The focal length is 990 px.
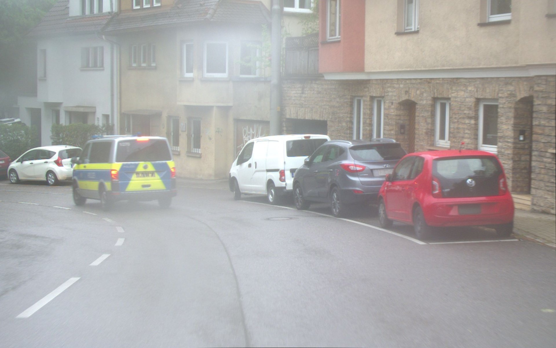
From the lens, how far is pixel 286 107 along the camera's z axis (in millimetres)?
33571

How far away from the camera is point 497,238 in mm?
16344

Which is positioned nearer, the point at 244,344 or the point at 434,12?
the point at 244,344

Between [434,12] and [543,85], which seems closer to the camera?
[543,85]

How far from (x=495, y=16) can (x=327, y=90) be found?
10.2 metres

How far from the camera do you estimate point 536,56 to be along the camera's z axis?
19.4 meters

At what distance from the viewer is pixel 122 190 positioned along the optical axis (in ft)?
83.4

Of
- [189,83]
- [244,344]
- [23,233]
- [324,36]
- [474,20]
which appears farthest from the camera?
[189,83]

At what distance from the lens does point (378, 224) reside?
63.7ft

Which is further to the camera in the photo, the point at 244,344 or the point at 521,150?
the point at 521,150

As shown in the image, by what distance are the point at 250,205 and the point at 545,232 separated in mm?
10550

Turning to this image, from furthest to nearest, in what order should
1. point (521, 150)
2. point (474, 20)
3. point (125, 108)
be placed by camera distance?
1. point (125, 108)
2. point (474, 20)
3. point (521, 150)

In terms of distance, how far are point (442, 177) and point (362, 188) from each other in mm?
4677

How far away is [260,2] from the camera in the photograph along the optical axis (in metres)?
36.9

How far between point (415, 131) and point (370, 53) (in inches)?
117

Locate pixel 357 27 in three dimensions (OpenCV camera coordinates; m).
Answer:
(2.35, -4.07, 28.50)

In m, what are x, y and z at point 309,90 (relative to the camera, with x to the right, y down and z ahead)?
(1.10, -2.63, 32.90)

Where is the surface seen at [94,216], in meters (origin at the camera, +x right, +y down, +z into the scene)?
(-4.59, 1.14, 25.11)

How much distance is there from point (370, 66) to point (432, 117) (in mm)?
3689

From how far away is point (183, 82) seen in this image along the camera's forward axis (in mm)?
39004

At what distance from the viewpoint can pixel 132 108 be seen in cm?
4297

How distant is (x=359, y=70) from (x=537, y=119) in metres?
8.38

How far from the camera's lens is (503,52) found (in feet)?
71.0
